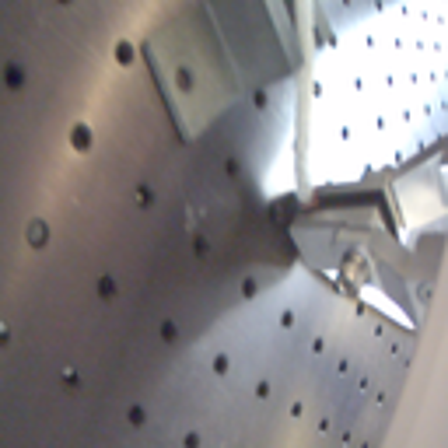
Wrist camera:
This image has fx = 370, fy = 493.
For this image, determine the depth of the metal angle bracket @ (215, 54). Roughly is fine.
12 centimeters, roughly.
